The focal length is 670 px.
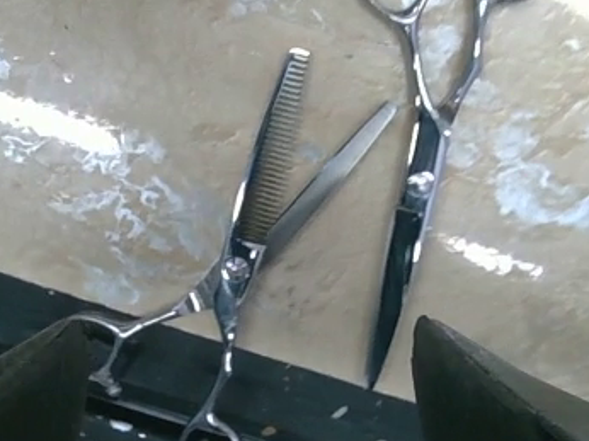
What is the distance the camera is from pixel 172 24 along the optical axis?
201 mm

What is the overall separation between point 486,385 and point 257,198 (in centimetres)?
12.1

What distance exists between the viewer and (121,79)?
206 mm

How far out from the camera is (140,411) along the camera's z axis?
233 millimetres

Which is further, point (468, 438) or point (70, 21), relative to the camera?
point (70, 21)

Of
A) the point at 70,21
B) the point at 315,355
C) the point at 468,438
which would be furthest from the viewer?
the point at 315,355

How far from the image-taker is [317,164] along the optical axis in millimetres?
211

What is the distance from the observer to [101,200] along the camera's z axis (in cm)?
21.6

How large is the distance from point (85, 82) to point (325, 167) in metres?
0.079

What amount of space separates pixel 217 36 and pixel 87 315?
4.04 inches

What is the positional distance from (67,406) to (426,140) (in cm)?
12.9

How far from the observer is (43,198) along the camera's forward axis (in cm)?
21.6

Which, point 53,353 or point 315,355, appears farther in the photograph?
point 315,355

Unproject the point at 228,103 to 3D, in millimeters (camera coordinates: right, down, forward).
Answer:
(-20, -36, 207)

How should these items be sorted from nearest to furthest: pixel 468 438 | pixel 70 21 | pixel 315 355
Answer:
pixel 468 438 → pixel 70 21 → pixel 315 355

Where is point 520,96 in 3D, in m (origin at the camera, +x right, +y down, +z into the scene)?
(0.066, -0.037, 0.204)

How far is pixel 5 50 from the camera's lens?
0.671ft

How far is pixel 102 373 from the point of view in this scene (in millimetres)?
229

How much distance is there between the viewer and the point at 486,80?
203 millimetres

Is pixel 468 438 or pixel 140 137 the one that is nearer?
pixel 468 438

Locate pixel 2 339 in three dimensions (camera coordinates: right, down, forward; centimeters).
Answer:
(-10.4, 4.2, 23.0)

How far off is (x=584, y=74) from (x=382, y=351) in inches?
4.10

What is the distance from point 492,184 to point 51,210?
0.464 feet
